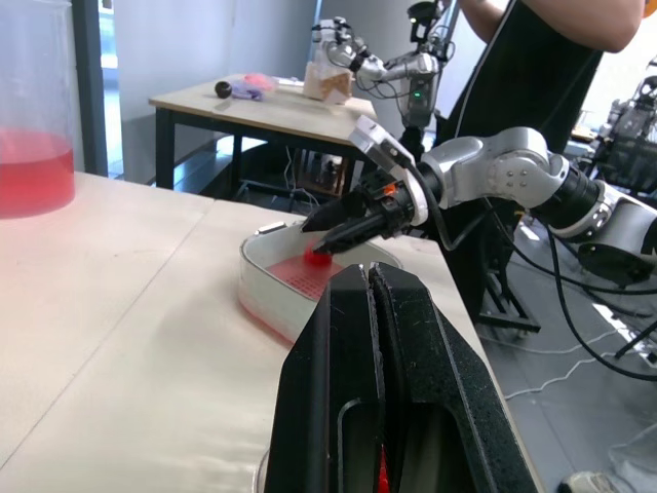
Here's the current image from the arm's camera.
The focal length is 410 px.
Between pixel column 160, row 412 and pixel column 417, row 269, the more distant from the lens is pixel column 417, row 269.
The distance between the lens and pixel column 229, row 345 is 39 cm.
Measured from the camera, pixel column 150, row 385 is 33 cm away.
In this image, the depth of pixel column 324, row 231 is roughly 44 cm.
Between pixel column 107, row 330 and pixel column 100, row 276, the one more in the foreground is pixel column 107, row 330.
